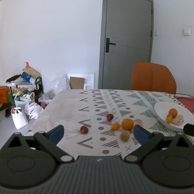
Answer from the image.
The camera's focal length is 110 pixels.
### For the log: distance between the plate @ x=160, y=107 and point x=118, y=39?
149.9 cm.

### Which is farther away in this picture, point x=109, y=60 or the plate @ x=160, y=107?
Point x=109, y=60.

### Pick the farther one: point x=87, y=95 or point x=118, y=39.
Point x=118, y=39.

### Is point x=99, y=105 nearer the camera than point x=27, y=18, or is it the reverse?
Point x=99, y=105.

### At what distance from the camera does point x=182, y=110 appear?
39.6 cm.

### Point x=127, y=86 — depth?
191.2 cm.

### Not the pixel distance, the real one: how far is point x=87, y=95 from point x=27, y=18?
195.2 cm.

